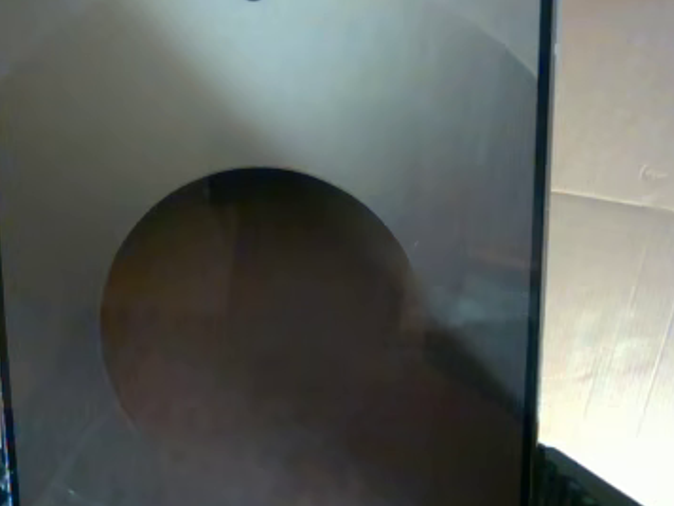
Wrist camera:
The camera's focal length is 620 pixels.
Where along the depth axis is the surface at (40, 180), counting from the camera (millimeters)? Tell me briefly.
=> It's roughly 83 millimeters from the lens.
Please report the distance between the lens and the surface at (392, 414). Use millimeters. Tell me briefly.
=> The surface at (392, 414) sits about 91 millimeters away.
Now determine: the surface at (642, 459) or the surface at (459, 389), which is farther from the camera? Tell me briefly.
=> The surface at (642, 459) is the more distant one.
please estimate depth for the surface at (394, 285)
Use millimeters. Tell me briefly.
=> Somewhere near 89 millimeters.
